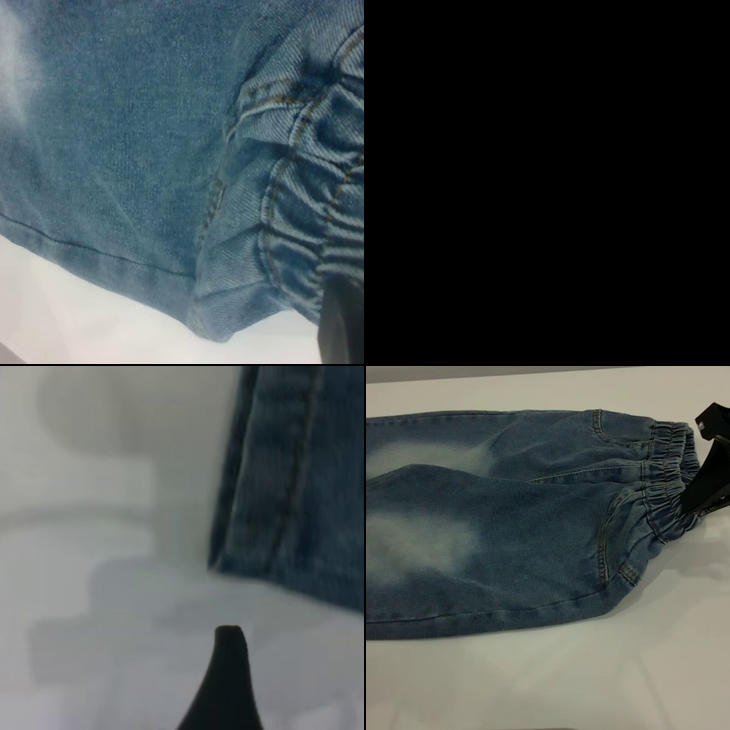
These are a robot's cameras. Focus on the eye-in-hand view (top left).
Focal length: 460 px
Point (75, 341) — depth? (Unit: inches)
~12.8 in.

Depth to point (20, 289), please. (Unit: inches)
~14.0 in.

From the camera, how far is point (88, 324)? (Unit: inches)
~12.4 in.

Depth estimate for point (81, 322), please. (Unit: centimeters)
~32.0 cm.

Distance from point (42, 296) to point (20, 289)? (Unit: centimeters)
~2.7 cm.

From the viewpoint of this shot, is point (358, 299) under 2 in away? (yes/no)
No.

